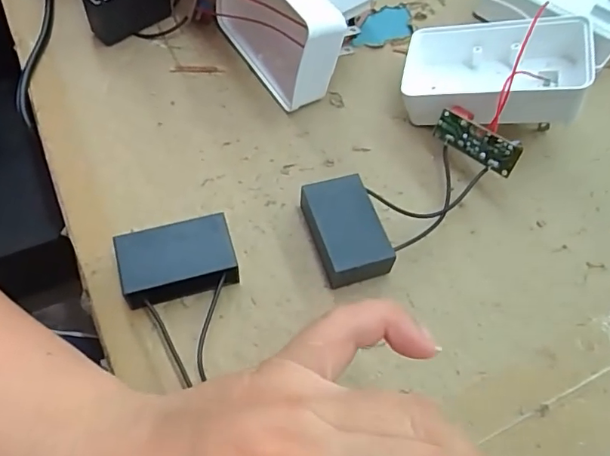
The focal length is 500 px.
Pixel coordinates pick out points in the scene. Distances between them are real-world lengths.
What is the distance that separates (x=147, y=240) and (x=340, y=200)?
88 millimetres

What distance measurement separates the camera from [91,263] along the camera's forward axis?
0.746 feet

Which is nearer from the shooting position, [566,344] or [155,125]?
[566,344]

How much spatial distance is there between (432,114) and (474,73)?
5.0cm

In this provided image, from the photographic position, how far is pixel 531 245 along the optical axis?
0.808 ft

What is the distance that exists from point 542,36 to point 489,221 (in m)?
0.107

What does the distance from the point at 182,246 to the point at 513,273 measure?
0.501ft

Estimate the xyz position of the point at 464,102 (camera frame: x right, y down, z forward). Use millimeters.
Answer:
(81, -64, 256)

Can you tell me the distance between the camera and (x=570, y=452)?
0.197m

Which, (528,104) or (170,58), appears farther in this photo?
(170,58)

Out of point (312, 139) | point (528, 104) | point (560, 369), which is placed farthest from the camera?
point (312, 139)

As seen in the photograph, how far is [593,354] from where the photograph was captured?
217 millimetres

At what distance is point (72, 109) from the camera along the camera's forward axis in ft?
0.899

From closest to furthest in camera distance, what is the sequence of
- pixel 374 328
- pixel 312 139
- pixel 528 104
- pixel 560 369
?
pixel 374 328
pixel 560 369
pixel 528 104
pixel 312 139

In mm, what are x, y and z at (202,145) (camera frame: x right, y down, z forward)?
(-54, -44, 266)

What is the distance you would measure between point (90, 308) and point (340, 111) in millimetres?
168

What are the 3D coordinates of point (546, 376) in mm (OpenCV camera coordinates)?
(102, 63, 212)

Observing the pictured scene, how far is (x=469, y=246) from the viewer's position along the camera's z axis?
0.242 meters

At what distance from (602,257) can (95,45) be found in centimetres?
30.3

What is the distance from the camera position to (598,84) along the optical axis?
0.308 m

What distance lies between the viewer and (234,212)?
0.248m

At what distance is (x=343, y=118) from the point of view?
0.937 feet

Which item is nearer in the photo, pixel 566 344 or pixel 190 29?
pixel 566 344
